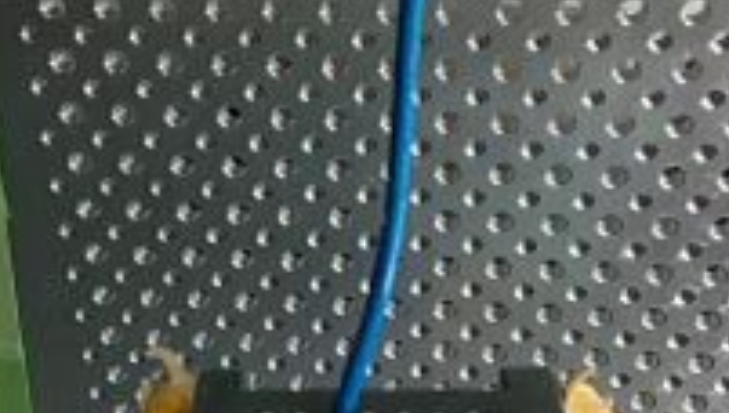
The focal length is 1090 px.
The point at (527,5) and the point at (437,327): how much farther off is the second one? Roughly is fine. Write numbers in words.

Six centimetres.

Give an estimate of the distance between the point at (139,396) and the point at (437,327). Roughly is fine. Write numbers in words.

Fourteen centimetres.

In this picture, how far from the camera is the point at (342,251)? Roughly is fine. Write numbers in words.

Forty-two centimetres.

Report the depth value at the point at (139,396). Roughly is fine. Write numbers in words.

Forty-seven centimetres.

